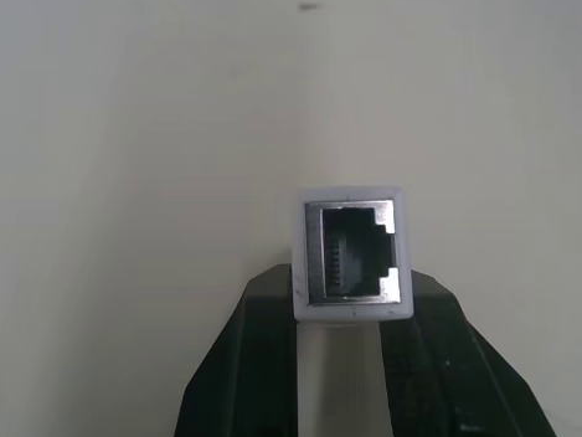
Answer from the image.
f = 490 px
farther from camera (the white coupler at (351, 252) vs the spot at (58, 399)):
the spot at (58, 399)
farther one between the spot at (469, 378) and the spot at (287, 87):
the spot at (287, 87)
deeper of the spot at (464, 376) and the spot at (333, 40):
the spot at (333, 40)
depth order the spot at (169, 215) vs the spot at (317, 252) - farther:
the spot at (169, 215)
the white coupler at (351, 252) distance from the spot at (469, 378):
2.4 cm
